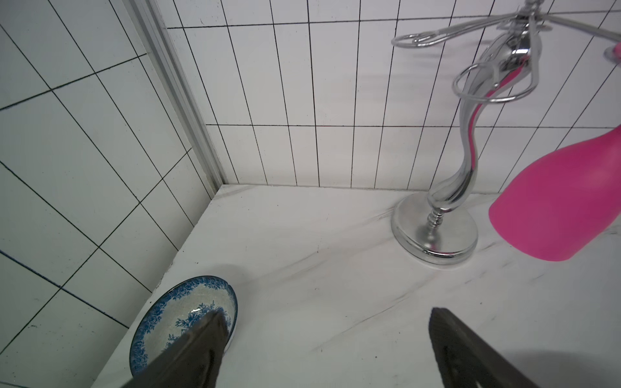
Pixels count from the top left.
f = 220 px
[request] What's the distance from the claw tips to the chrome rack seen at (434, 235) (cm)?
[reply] about 33.9 cm
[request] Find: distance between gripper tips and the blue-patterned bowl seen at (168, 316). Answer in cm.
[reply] about 32.5 cm
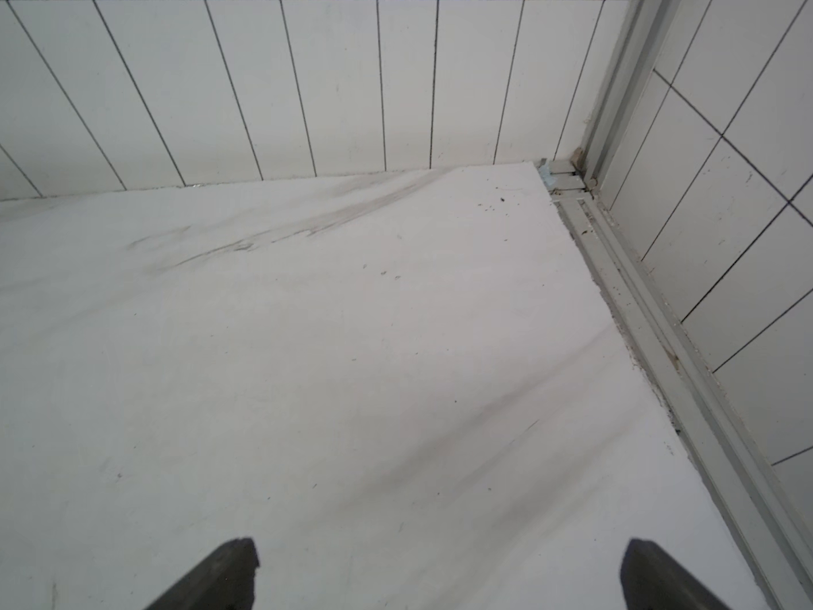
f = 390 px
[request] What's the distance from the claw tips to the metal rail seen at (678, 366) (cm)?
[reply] about 29.0 cm
